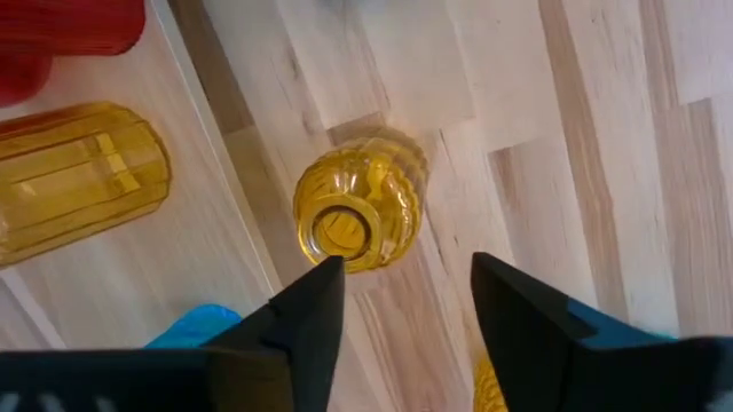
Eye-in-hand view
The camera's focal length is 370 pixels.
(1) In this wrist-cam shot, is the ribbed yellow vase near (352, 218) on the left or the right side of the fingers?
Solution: I'm going with left.
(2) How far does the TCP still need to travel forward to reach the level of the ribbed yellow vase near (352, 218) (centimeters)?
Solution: Around 4.3 cm to go.
